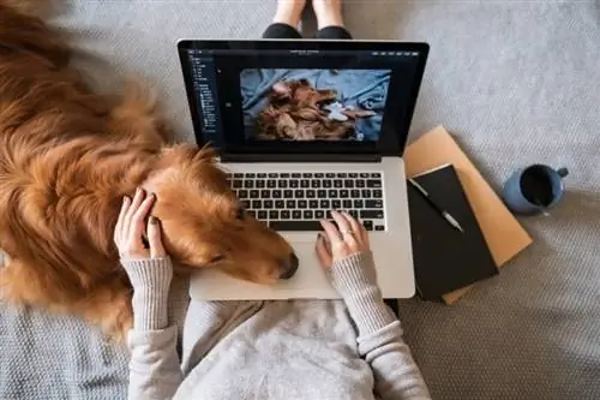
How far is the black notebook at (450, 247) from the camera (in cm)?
138.1
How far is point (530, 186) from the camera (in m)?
1.397
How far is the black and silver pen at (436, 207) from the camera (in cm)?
140.3
